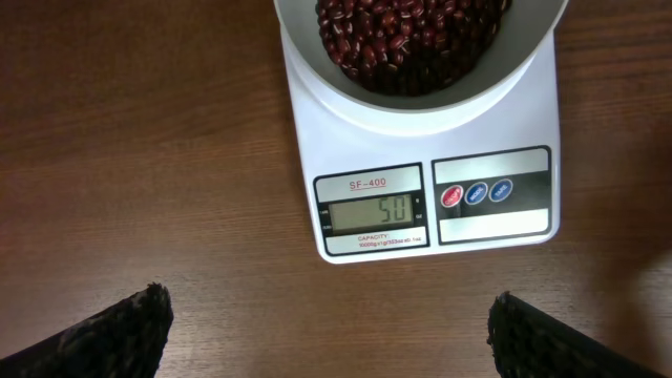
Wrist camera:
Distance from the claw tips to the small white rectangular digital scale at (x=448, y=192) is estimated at 13.8 centimeters.
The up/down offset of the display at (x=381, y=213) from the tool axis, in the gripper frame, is 3.8 centimeters down.
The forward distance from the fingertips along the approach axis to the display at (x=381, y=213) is 11.8 centimeters.
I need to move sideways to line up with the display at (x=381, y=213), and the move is 3.0 centimeters right.
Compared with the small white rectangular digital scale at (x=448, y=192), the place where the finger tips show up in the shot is lower.
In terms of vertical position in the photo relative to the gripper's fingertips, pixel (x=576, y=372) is further down.
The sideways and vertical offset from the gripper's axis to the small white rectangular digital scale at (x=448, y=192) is 7.0 centimeters right and 2.2 centimeters down.
